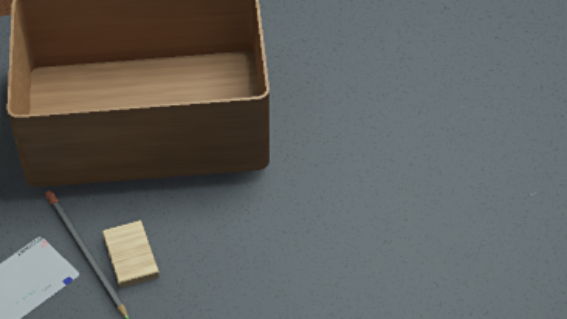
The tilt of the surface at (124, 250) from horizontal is 0°.
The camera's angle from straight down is 40°.
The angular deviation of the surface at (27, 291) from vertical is 90°.
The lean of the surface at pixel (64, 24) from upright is 0°.
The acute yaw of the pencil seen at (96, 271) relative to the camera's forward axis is 32°.
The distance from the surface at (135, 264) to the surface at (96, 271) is 3.2 cm.
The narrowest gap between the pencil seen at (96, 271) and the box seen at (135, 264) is 0.5 cm.
